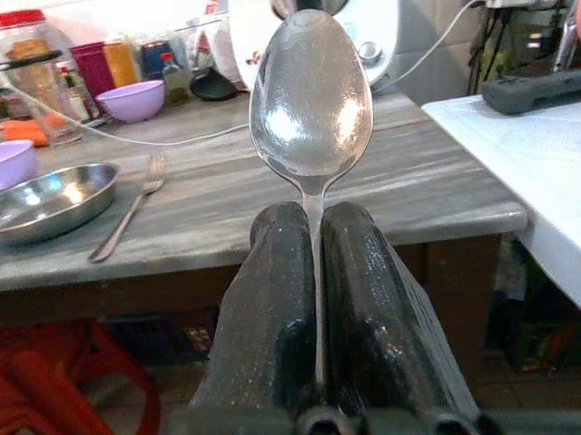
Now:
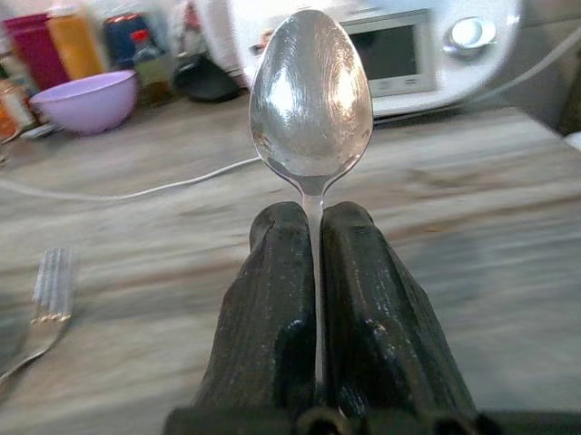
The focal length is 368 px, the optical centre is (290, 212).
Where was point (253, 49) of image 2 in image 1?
[248, 62]
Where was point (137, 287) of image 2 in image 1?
[192, 170]
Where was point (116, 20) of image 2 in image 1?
[150, 46]
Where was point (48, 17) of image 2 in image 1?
[103, 44]
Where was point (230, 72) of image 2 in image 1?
[231, 80]
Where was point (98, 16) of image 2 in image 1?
[137, 43]
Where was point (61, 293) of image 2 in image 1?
[154, 176]
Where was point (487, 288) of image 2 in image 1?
hidden
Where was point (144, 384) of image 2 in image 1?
[205, 190]
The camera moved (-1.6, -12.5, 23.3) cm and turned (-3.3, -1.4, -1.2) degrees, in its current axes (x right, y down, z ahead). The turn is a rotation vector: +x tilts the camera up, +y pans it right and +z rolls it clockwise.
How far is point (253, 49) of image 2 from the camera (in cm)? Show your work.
In image 1: (248, 62)
Lens distortion: small
Corrected for the turn = (248, 62) rotated by (3.3, 1.4, 1.2) degrees = (260, 36)
Parallax in y = 36 - 49 = -13 px
Pixels from centre = 36 - 212 = -176 px
Depth = (focal length * move down - pixels from centre * move ahead) / parallax = (368 * (-12.5) - (-176) * 23.3) / (-13) = (-4600 - (-4100.8)) / (-13) = -499.2 / (-13) = 38.4 cm
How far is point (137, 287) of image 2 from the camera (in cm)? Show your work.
In image 1: (192, 170)
Lens distortion: small
Corrected for the turn = (192, 170) rotated by (3.3, 1.4, 1.2) degrees = (202, 147)
Parallax in y = 147 - 287 = -140 px
Pixels from centre = 147 - 212 = -65 px
Depth = (focal length * move down - pixels from centre * move ahead) / parallax = (368 * (-12.5) - (-65) * 23.3) / (-140) = (-4600 - (-1514.5)) / (-140) = -3085.5 / (-140) = 22.0 cm
